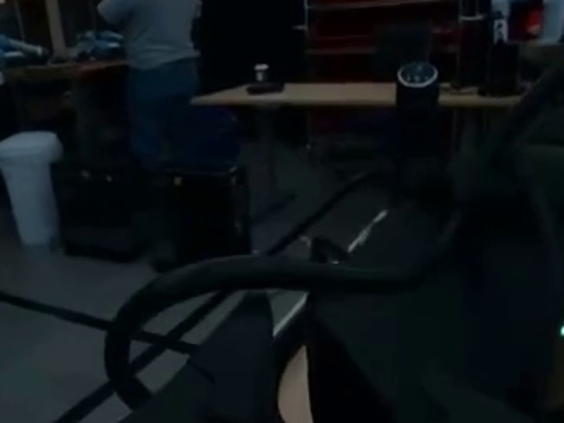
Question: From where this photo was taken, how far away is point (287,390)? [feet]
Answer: Estimated at 1.6 ft.

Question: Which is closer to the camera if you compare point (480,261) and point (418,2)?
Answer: Going with point (480,261).

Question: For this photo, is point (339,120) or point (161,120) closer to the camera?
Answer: Point (161,120), I think.

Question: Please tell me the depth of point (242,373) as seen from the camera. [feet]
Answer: Somewhere near 0.2 ft.

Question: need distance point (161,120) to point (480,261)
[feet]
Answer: Best guess: 9.1 ft.

